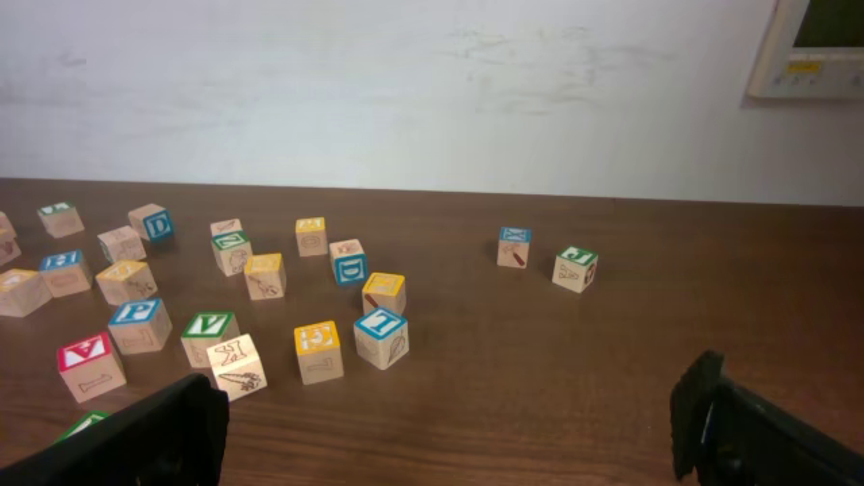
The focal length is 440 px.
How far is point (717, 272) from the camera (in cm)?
44.6
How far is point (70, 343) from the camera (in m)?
0.361
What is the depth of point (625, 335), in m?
0.363
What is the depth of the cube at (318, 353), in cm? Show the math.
Physical span ≈ 4.1 cm
Endpoints: (313, 324), (324, 379)
Apparent span = √((324 - 313)² + (379 - 324)²) = 56 px
Depth = focal length × physical span / apparent span = 440 × 4.1 / 56 = 32.2 cm
